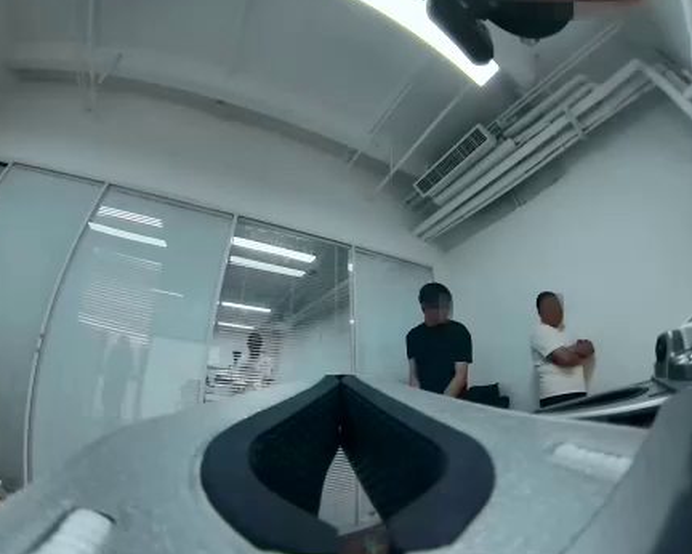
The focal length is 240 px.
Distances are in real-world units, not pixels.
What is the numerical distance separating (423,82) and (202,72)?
2067mm

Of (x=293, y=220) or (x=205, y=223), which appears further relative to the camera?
(x=293, y=220)

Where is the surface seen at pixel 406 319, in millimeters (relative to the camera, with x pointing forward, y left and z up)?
(2315, -584, -419)

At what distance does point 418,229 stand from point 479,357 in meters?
1.597

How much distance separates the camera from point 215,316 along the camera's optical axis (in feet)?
4.903

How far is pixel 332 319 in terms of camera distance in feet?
6.367

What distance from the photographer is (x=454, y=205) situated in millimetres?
2386

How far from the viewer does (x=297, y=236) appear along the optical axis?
2.066 meters

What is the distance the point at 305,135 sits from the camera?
2.434 metres

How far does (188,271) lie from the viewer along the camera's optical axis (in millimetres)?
1507

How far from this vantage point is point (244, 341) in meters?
1.545

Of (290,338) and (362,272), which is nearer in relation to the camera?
(290,338)

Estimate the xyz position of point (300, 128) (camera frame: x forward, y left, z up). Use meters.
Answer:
(2.363, 0.507, 1.629)

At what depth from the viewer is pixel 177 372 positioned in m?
1.257

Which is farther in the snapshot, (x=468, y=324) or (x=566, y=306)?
(x=468, y=324)

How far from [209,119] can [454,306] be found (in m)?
3.416

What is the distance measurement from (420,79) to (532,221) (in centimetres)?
177.3

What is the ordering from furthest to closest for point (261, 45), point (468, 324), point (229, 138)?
point (468, 324), point (229, 138), point (261, 45)

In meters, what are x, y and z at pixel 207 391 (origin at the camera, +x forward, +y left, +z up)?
(1.308, 0.846, -0.715)

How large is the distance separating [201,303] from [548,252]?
2904 mm

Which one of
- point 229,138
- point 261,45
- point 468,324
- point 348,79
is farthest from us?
point 468,324

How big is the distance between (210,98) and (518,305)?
370.5cm

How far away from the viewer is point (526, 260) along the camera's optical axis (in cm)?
204.6
